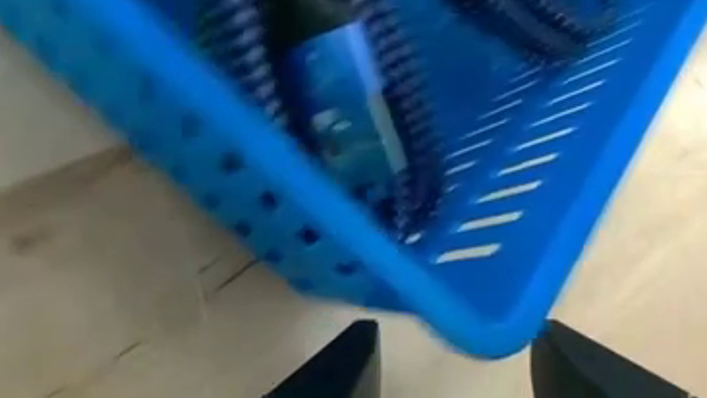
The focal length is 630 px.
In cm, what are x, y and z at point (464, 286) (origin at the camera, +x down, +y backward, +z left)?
(1.2, -8.7, -1.6)

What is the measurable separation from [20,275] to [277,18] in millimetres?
58

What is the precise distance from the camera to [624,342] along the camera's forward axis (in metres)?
0.153

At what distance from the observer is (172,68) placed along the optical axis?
6.6cm

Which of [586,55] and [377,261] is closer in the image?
[377,261]

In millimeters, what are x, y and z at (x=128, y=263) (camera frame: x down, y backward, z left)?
(11, -111, 39)

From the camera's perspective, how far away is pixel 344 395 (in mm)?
74

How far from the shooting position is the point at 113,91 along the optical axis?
0.098 metres

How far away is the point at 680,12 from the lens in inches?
4.33

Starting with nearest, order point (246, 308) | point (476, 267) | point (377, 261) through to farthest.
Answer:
point (377, 261) → point (476, 267) → point (246, 308)

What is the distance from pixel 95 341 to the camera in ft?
0.346

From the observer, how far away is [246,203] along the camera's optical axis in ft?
0.318

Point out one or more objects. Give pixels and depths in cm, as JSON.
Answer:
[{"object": "blue USB plug", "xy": [342, 93], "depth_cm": 9.5}]

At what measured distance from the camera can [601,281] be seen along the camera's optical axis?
155 mm

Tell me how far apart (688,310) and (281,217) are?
13.1 cm

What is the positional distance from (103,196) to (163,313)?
23 mm
